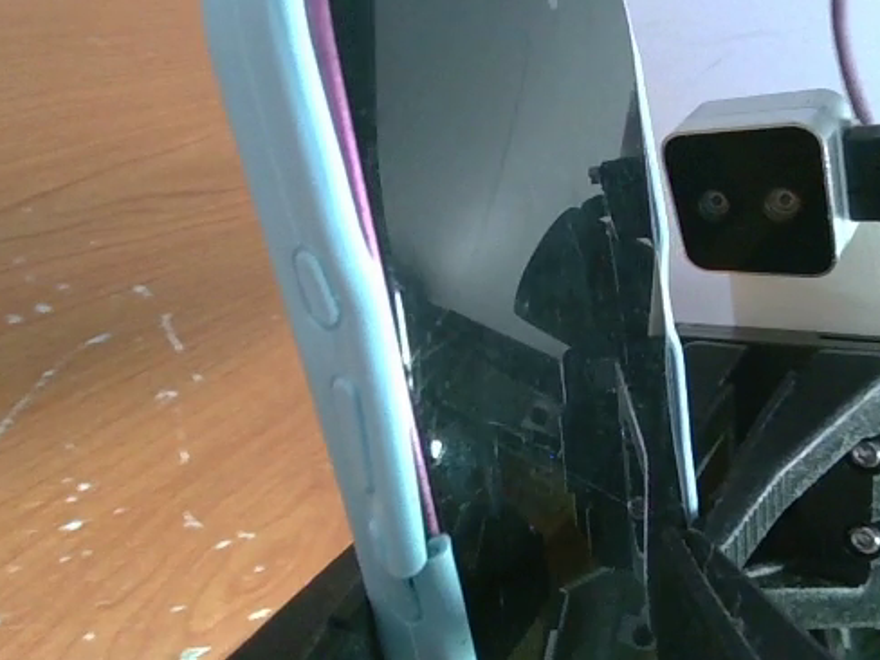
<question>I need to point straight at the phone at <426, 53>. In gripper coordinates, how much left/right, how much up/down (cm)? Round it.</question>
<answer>left by 1, up by 7</answer>
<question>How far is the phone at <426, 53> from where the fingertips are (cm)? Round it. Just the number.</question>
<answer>7</answer>
